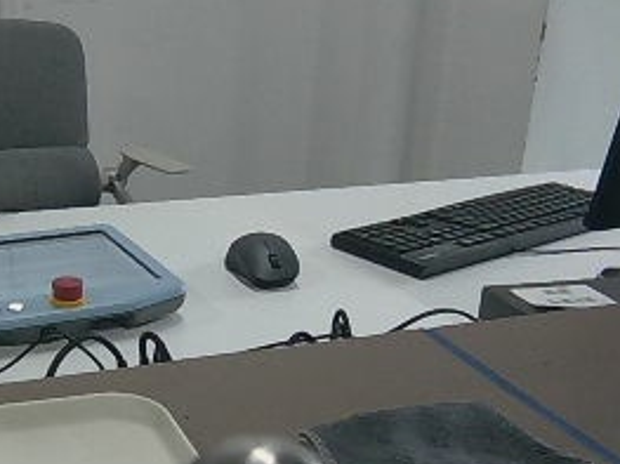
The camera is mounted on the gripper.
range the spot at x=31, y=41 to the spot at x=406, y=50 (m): 0.9
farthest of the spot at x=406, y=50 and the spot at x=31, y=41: spot at x=406, y=50
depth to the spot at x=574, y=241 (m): 1.4
